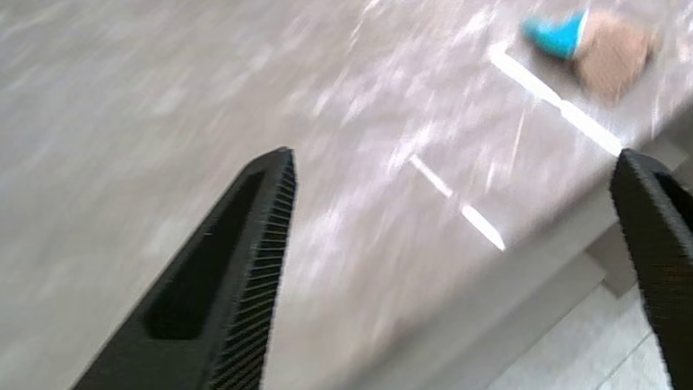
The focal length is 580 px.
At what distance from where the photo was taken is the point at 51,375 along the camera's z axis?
30.8 cm

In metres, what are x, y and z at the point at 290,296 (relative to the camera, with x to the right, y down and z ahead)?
(-0.029, 0.055, 0.324)

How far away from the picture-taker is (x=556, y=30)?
1.433ft

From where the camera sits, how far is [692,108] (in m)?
0.388

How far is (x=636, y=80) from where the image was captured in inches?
16.02

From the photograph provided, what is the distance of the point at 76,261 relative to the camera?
13.77 inches

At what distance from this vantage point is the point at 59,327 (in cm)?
32.4

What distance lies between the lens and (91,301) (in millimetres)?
332

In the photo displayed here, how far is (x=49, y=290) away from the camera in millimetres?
338

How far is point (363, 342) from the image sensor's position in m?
0.305

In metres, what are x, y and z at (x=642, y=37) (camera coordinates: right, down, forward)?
(0.230, -0.123, 0.426)
